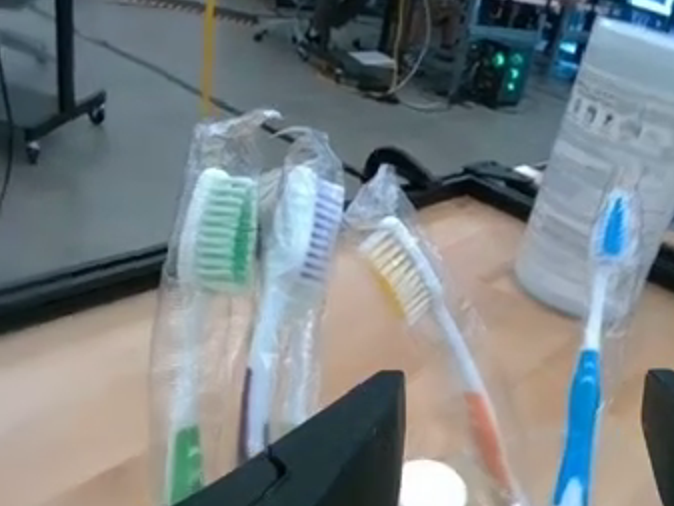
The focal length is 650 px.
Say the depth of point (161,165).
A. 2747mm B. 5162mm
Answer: A
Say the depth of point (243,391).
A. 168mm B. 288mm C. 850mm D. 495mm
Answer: A
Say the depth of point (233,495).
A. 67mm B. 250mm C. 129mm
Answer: A
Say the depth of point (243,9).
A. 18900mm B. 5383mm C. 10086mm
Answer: B
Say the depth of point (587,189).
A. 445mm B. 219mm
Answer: A
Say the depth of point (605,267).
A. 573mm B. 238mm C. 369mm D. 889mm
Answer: B
